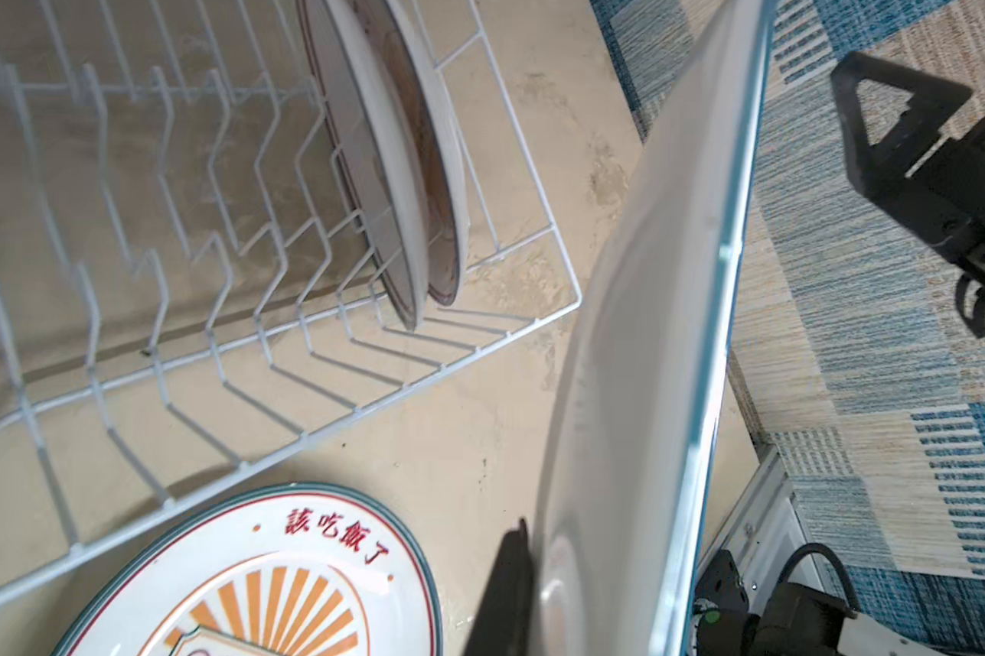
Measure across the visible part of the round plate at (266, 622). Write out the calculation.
Real size ~ 18.2 cm
Edge pixels: (83, 613), (439, 613)
Apparent size = 439 - 83 = 356 px
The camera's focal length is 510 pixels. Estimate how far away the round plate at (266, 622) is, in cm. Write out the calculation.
Distance from the camera = focal length * real size / apparent size = 510 * 18.2 / 356 = 26.1 cm
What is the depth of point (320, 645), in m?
0.30
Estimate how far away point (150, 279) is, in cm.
29.4
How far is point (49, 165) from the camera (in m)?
0.28
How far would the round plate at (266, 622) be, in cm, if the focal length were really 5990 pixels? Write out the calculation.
Distance from the camera = focal length * real size / apparent size = 5990 * 18.2 / 356 = 306.2 cm
